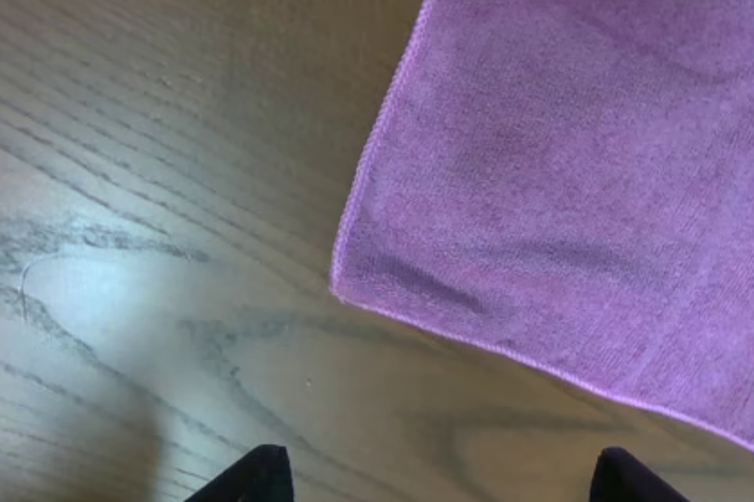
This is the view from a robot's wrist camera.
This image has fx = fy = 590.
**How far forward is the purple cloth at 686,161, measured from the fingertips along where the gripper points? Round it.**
19 cm.

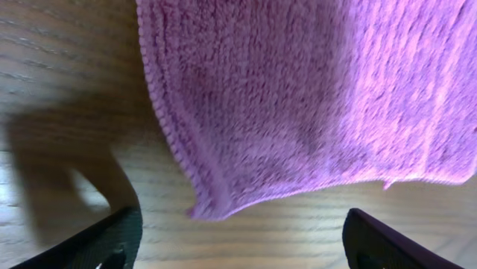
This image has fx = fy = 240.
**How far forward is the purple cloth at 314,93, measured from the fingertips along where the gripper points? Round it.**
4 cm.

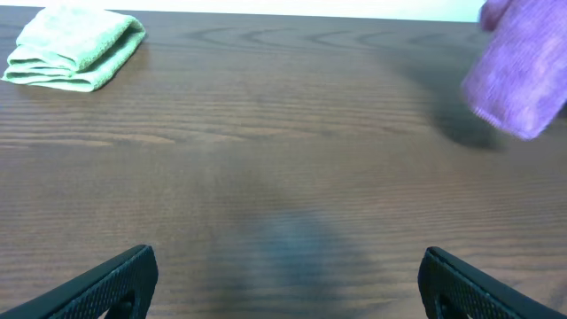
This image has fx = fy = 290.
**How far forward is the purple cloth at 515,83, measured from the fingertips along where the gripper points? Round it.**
19 cm.

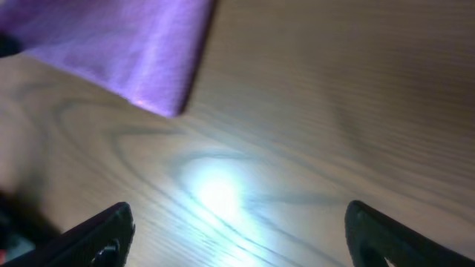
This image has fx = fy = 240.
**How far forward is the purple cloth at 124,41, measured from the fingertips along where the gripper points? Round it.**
24 cm.

